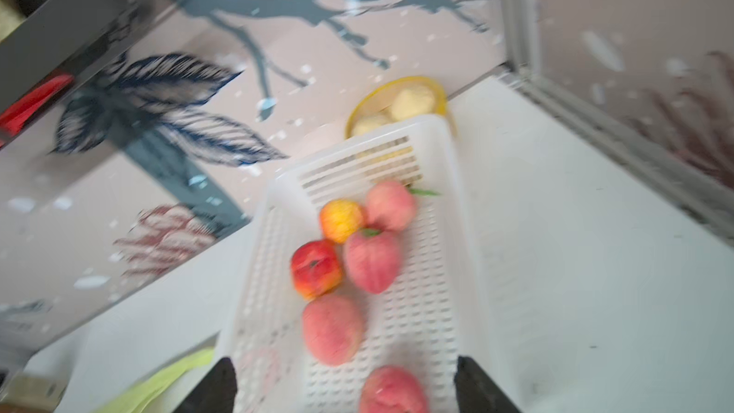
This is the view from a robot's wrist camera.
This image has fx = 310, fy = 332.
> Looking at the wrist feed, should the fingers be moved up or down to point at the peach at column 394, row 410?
down
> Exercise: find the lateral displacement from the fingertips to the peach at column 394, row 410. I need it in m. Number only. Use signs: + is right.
+0.042
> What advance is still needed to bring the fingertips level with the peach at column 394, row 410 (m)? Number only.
0.093
